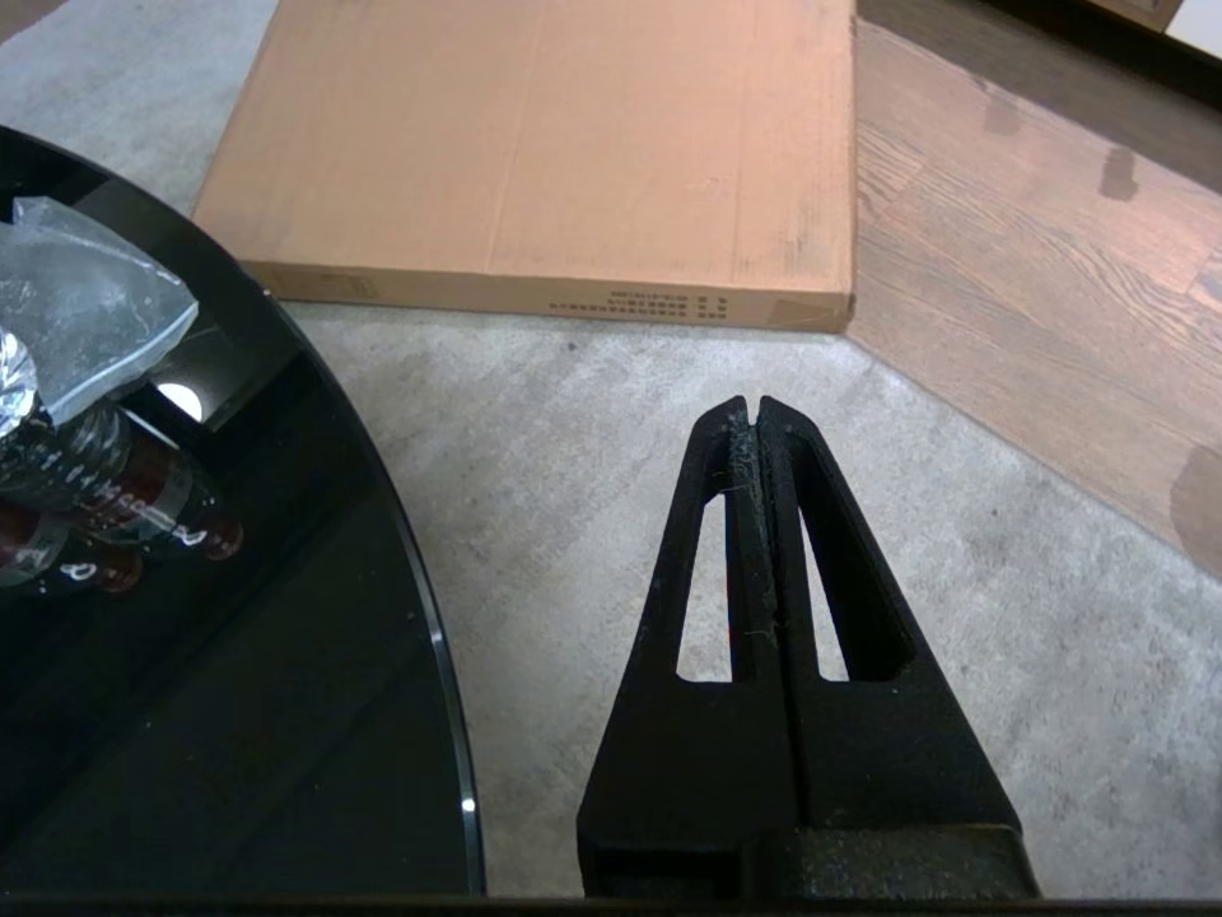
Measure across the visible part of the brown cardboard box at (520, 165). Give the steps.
Actual size ~ 69.8 cm
Endpoints: (211, 165), (853, 165)
Size in pixels = 853 - 211 = 642 px
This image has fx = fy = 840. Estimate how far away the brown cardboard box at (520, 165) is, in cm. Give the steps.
Depth = focal length * actual size / size in pixels = 840 * 69.8 / 642 = 91.3 cm
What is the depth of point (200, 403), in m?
0.38
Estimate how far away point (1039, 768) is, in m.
0.71
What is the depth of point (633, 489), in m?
0.82
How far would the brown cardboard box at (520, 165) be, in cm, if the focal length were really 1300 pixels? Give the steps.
Depth = focal length * actual size / size in pixels = 1300 * 69.8 / 642 = 141.3 cm
